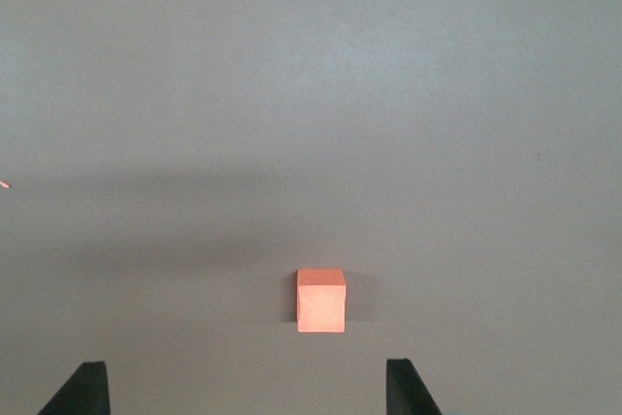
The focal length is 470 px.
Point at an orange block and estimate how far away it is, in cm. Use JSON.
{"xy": [320, 285], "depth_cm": 58.8}
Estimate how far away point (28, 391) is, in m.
0.694
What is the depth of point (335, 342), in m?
0.665
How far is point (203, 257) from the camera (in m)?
0.646
